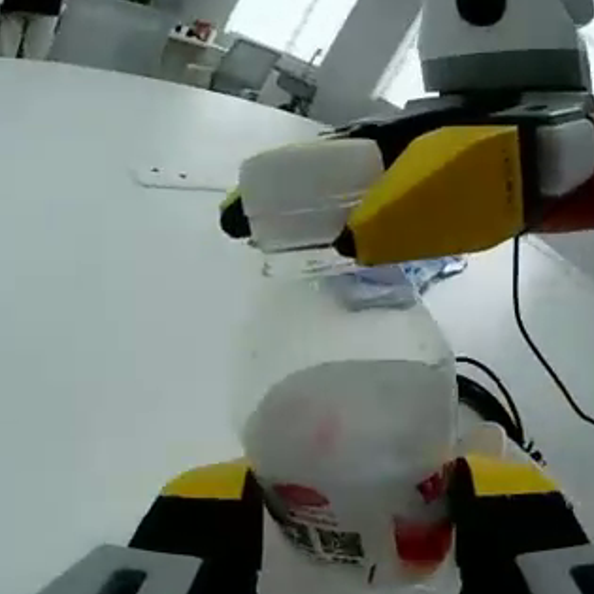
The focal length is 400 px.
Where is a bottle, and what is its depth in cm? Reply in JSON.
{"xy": [344, 408], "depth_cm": 8.3}
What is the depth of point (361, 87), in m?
2.845
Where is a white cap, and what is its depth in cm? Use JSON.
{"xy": [302, 187], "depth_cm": 8.0}
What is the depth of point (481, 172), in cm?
8.6
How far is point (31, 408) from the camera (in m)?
0.132
